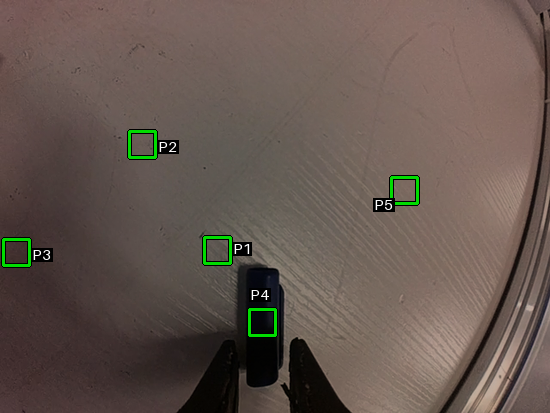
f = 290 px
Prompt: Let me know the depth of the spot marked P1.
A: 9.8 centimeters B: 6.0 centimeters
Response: A: 9.8 centimeters

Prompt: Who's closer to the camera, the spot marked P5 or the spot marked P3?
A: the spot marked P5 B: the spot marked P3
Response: B: the spot marked P3

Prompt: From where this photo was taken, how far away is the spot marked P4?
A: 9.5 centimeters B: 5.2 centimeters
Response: A: 9.5 centimeters

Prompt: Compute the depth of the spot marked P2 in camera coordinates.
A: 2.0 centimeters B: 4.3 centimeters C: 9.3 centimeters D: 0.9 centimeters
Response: C: 9.3 centimeters

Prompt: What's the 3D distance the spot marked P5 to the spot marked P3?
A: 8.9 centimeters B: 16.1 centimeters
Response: B: 16.1 centimeters

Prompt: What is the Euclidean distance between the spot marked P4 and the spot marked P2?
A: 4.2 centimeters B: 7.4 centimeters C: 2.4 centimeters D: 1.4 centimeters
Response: B: 7.4 centimeters

